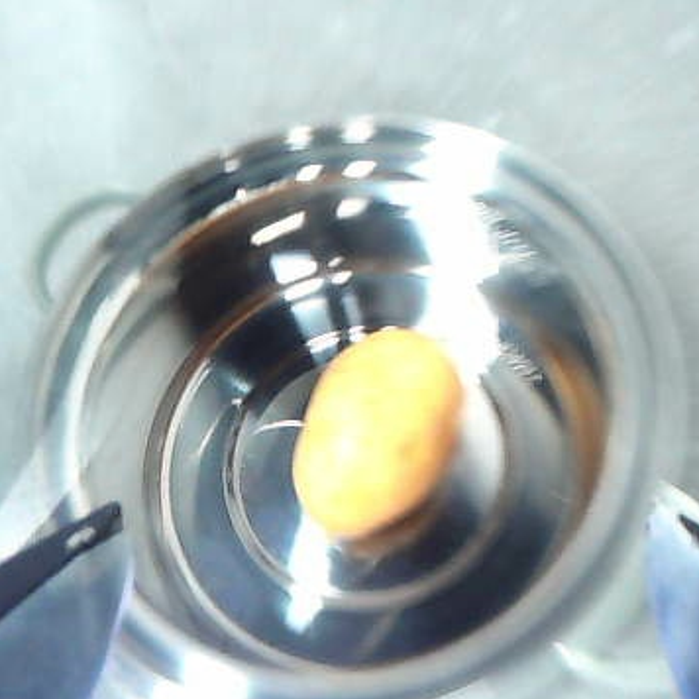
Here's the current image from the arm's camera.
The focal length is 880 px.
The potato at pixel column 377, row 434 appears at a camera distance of 0.335 metres.
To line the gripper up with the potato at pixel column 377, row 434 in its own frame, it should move 0.004 metres left and 0.077 metres down.
